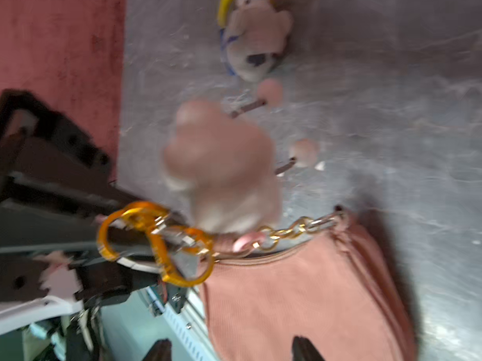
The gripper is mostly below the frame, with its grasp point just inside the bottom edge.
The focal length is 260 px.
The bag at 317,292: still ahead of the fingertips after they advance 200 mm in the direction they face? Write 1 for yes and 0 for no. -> 0
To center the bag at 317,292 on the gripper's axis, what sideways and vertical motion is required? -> 85 mm to the right and 96 mm down
